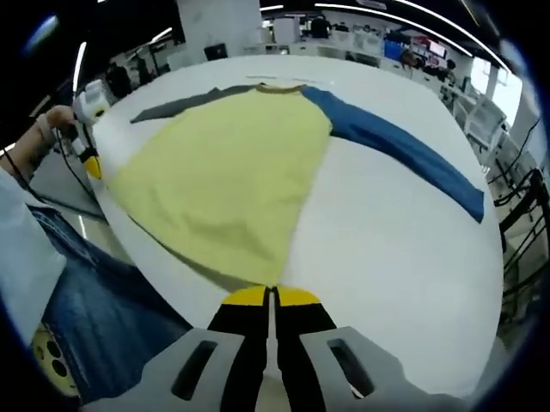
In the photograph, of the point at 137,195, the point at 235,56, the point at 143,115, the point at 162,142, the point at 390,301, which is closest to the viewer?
the point at 390,301

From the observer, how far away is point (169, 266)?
14.8cm

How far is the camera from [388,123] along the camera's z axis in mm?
258

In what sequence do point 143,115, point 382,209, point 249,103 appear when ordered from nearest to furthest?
point 382,209 → point 249,103 → point 143,115

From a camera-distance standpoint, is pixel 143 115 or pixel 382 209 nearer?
pixel 382 209

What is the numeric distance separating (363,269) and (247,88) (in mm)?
464

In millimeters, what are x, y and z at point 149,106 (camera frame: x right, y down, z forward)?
(-479, -396, 516)

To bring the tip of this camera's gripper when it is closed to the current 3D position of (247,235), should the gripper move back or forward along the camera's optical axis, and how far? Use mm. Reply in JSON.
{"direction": "forward", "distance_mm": 25}

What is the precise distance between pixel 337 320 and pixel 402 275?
7.1 centimetres

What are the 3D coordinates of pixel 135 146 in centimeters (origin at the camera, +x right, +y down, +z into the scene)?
(-31.0, -13.6, 31.2)

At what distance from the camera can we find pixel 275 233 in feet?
0.50

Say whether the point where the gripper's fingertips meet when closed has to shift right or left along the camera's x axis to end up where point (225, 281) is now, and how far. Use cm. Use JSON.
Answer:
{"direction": "left", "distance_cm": 4.9}

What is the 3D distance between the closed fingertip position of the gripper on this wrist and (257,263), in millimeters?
27

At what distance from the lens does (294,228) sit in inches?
6.33

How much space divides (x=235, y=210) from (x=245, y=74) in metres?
0.62

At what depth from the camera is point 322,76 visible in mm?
454

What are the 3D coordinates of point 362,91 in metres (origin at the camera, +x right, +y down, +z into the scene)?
(0.242, -0.307, 0.370)

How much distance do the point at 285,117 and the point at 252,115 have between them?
6.2 centimetres

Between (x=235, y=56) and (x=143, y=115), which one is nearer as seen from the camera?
(x=143, y=115)

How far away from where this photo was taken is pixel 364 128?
9.39 inches

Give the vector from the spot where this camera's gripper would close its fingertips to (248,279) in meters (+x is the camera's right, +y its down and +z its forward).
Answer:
(-0.029, 0.002, 0.007)

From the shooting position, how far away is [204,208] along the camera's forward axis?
17.9cm

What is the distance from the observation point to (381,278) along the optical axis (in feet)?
0.41

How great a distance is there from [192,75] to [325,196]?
3.315 ft

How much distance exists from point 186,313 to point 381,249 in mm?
178

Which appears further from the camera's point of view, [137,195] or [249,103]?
[249,103]

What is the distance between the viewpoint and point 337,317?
0.367ft
